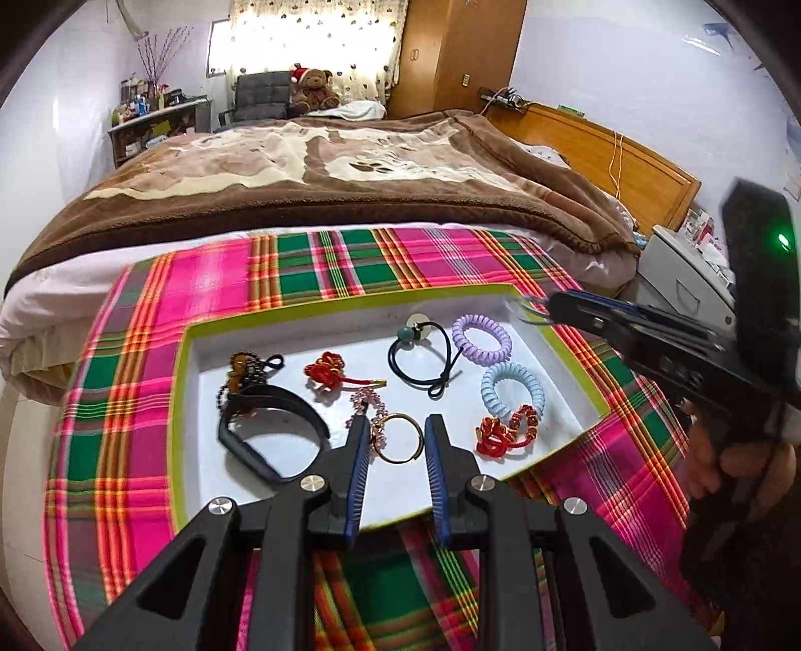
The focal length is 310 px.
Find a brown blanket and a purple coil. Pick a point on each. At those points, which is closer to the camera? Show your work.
Brown blanket: pixel (440, 168), depth ≈ 90.6 cm
Purple coil: pixel (485, 358), depth ≈ 23.6 cm
Depths: 23.6 < 90.6
Closer: purple coil
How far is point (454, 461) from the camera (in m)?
0.09
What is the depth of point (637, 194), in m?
0.87
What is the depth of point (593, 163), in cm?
103.6
